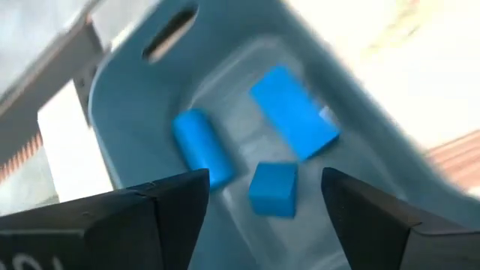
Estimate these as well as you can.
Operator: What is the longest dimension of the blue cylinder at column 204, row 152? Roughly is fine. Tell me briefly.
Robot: End to end, the blue cylinder at column 204, row 152 spans about 7 centimeters.
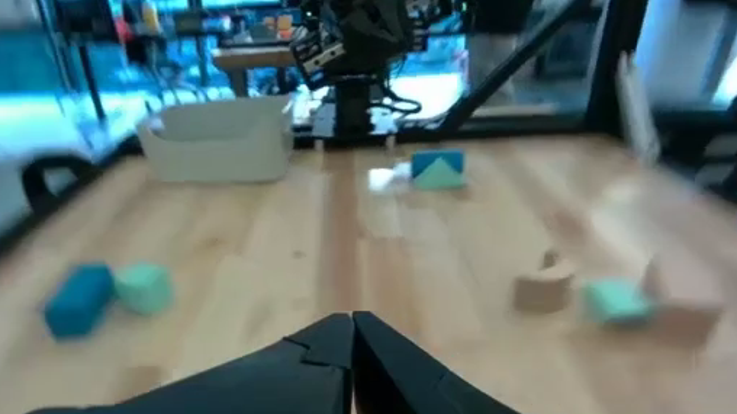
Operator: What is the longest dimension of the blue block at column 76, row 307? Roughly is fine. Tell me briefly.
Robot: End to end, the blue block at column 76, row 307 spans about 7 centimeters.
